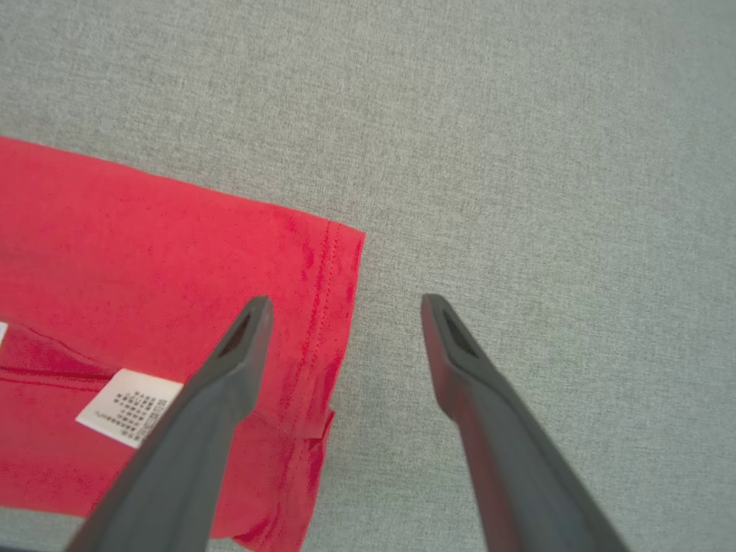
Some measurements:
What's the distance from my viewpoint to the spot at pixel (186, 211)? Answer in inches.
5.9 in
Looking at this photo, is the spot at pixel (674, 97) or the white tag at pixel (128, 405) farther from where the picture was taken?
the spot at pixel (674, 97)
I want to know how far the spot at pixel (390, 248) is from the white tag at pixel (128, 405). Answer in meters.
0.134 m
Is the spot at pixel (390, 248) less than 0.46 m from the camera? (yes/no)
yes
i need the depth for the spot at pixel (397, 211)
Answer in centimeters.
19.5 cm
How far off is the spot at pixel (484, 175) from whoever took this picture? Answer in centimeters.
21.1 cm
